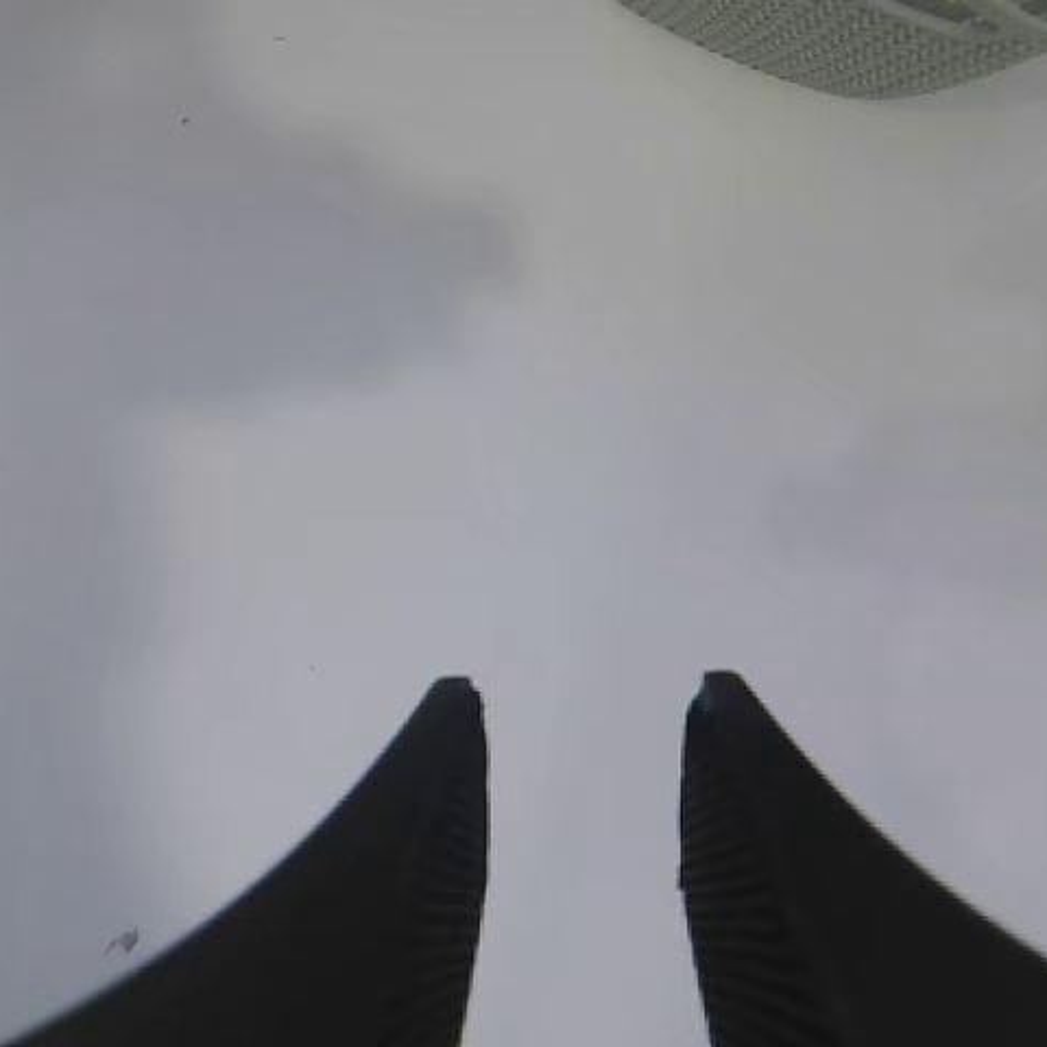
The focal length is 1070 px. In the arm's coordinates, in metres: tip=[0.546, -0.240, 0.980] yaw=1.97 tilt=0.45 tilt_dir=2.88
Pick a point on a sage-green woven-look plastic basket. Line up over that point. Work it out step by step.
Sage-green woven-look plastic basket: at (856, 49)
Spot straight below the gripper: (379, 523)
Offset right in the image ~ 0.129 m
Offset up in the image ~ 0.131 m
Image right, in the arm's axes = (cos(yaw), sin(yaw)) = (cos(1.97), sin(1.97)) = (-0.389, 0.921)
Image up, in the arm's axes = (-sin(yaw), cos(yaw)) = (-0.921, -0.389)
Move = offset right * image right + offset up * image up = 0.129 * (-0.389, 0.921) + 0.131 * (-0.921, -0.389) = (-0.171, 0.068) m
Goal = tip + move = (0.546, -0.240) + (-0.171, 0.068) = (0.375, -0.172) m
Length of the move = sqrt((-0.171)**2 + 0.068**2) = 0.184 m
Lined up before the move (within 0.02 m)? 0.184 >= 0.02, so no
